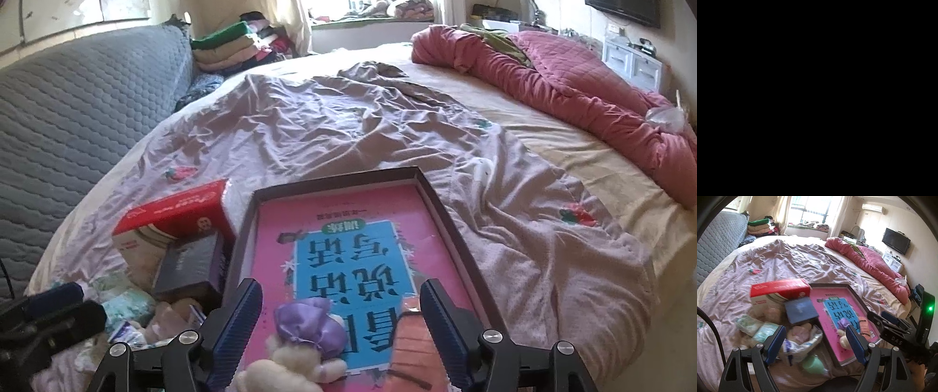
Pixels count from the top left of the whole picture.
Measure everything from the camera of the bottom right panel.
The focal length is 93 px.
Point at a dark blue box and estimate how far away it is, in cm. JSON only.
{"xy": [801, 310], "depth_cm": 22.9}
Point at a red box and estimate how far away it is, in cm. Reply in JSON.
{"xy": [779, 288], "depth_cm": 23.7}
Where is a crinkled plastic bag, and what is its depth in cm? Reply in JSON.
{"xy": [798, 346], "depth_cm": 16.3}
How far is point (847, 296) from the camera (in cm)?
40.6
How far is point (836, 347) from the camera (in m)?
0.23
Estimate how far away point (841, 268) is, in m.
0.62
